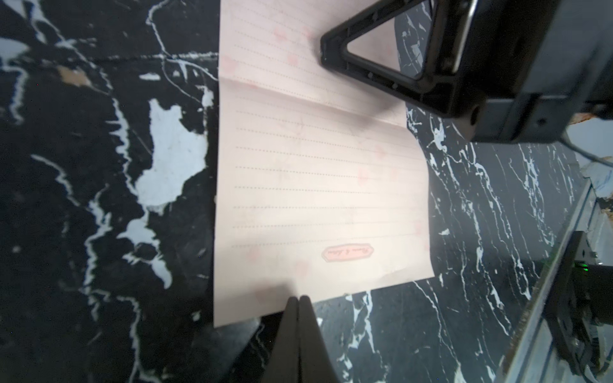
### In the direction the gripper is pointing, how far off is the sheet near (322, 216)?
~3.3 cm

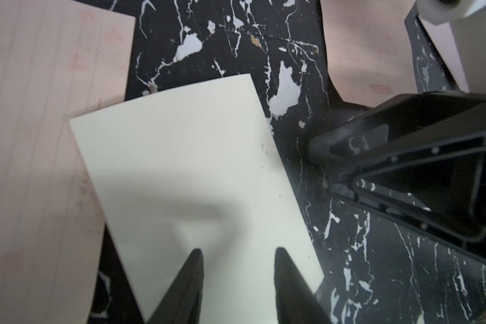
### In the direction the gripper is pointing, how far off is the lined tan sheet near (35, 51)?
~4.2 cm

